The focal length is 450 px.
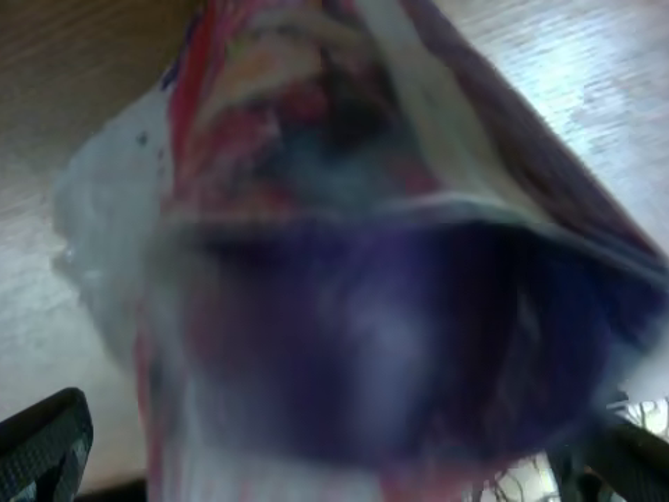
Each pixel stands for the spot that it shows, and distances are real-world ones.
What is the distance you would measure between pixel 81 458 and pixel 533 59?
0.166m

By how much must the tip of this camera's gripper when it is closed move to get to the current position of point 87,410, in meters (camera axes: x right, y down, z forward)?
(-0.048, 0.000, 0.000)

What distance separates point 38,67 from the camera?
0.131m

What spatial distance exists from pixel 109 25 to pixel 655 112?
0.184m

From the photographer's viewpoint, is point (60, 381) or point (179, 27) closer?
point (179, 27)

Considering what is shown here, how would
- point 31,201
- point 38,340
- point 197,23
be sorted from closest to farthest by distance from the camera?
point 197,23
point 31,201
point 38,340

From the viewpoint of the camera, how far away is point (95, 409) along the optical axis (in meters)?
0.264

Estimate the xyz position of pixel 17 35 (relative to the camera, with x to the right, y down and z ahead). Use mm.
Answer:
(-92, -62, 125)

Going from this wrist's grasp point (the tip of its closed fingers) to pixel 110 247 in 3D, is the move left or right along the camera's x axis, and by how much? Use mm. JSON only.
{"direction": "left", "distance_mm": 85}

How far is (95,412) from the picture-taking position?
26.6cm

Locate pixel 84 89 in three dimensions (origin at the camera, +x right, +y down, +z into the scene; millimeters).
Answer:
(-79, -51, 137)

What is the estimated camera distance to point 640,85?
157 millimetres

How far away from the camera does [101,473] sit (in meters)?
0.327

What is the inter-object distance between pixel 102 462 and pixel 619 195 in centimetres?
35.5

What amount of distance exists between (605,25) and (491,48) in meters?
0.035

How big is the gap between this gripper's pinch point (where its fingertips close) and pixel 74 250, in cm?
13.7

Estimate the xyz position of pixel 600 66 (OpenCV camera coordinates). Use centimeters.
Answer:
(8.7, -6.1, 15.1)

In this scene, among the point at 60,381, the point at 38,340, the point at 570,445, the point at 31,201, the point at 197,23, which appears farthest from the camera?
the point at 60,381

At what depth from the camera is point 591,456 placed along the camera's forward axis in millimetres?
82

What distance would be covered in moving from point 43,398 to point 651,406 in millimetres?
395

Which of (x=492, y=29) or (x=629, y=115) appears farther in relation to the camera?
(x=629, y=115)

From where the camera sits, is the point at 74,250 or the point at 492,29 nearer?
the point at 492,29

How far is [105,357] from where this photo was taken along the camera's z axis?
231 millimetres

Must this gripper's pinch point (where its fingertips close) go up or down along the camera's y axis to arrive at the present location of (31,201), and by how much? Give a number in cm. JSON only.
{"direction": "up", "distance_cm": 5.3}

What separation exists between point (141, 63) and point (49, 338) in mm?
154

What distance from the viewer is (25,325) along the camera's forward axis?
20.8 cm

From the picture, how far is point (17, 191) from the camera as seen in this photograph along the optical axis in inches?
6.28
